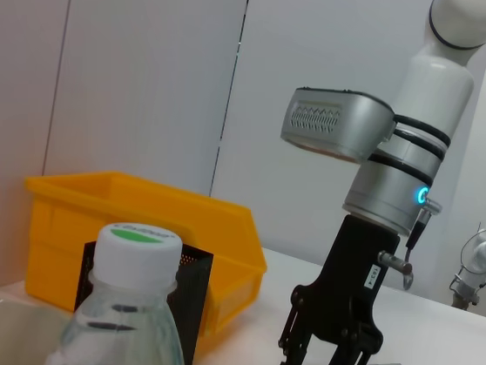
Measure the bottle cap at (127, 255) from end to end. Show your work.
Real size: about 3.1 cm
Edges: (95, 250), (179, 264)
Size in pixels = sqrt((179 - 95)^2 + (264 - 250)^2) = 85 px
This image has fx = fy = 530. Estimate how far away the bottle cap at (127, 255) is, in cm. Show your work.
Distance from the camera = focal length * real size / size in pixels = 530 * 3.1 / 85 = 19.3 cm
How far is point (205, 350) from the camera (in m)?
0.504
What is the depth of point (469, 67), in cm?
81.2
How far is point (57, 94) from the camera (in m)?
0.565
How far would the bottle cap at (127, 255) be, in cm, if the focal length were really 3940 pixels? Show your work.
Distance from the camera = focal length * real size / size in pixels = 3940 * 3.1 / 85 = 143.7 cm
